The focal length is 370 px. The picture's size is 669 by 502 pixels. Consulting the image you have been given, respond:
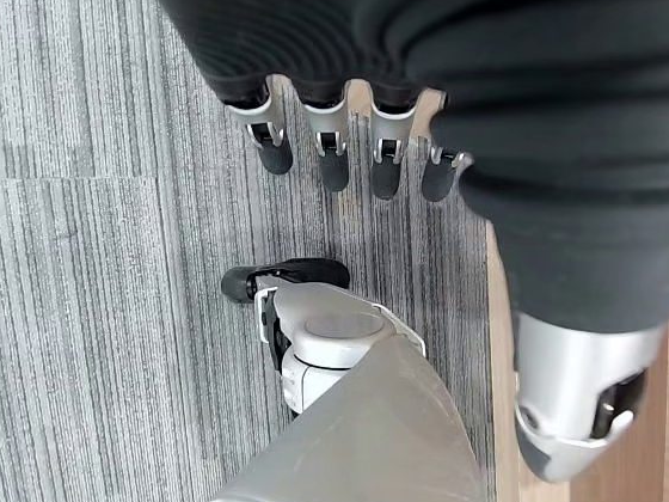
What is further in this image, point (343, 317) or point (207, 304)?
point (207, 304)

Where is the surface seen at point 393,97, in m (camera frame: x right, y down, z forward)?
(0.019, -0.048, 0.120)

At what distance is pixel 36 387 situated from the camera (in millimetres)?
531

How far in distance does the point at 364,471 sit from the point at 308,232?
0.47 metres

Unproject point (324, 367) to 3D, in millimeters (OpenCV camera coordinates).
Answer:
(-6, 74, 231)

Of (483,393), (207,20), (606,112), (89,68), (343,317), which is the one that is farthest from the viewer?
(483,393)

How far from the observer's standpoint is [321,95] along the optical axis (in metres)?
0.13

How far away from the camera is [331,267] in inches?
21.95

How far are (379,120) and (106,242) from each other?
0.51 meters

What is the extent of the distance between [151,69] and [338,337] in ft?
1.59

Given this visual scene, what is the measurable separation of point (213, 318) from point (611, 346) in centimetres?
55.4

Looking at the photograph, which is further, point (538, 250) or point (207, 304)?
point (207, 304)

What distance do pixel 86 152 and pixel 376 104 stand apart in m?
0.53

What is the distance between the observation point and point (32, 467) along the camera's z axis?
531 millimetres

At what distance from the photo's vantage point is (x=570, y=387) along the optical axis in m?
0.07

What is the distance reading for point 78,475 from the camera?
539 millimetres

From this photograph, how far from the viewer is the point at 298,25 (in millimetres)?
68

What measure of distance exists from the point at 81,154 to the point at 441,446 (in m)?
0.58

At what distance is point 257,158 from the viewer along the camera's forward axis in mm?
558

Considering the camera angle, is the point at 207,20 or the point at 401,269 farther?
the point at 401,269

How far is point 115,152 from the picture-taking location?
536 millimetres

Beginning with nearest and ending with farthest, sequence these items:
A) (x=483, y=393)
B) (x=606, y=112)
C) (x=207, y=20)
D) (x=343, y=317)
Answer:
1. (x=606, y=112)
2. (x=207, y=20)
3. (x=343, y=317)
4. (x=483, y=393)

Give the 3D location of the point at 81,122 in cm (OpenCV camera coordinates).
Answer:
(-33.0, -16.6, 53.1)
